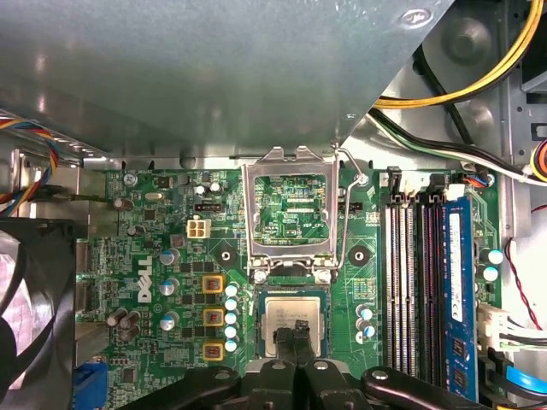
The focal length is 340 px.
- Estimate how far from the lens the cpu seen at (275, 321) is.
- 184 millimetres
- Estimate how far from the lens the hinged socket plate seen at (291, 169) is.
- 169 millimetres
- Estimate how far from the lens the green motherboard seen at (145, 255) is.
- 194 millimetres
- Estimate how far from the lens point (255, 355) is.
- 187 millimetres
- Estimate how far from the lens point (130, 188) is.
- 196 millimetres
